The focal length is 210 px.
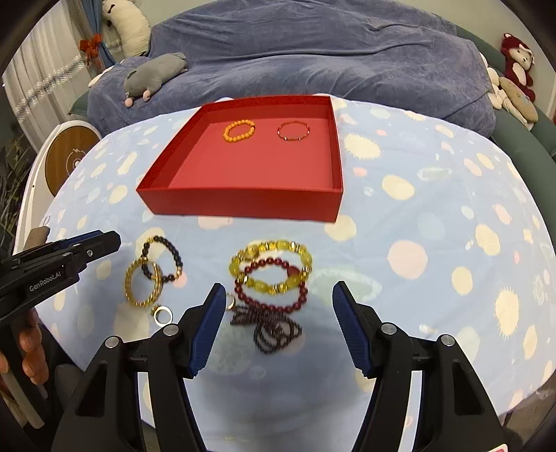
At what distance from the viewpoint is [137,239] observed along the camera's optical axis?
0.798 ft

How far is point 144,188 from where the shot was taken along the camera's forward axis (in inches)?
9.31

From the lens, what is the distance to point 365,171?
0.266 meters

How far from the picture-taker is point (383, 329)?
0.072 metres

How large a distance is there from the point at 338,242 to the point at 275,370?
0.449 ft

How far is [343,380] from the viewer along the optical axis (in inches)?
5.61

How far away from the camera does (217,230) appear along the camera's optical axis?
0.778 ft

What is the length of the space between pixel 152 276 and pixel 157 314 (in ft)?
0.144

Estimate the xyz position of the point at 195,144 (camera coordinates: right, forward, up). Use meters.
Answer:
(-0.151, 0.343, 0.161)

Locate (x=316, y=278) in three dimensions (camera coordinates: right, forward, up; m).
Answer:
(0.035, 0.196, -0.041)

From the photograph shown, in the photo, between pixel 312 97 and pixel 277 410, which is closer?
pixel 277 410

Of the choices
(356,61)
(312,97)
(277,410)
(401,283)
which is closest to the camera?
(277,410)

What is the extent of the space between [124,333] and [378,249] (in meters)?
0.292

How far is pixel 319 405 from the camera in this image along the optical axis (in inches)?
5.23

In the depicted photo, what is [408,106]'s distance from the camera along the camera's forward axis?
0.662m

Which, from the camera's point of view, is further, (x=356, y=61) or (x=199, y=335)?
(x=356, y=61)

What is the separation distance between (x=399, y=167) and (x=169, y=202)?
31.6 cm

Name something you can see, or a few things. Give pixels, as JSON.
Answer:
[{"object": "dark red bead bracelet", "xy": [271, 302]}, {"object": "thin red bangle", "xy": [294, 131]}, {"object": "orange bead bracelet", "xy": [239, 130]}]
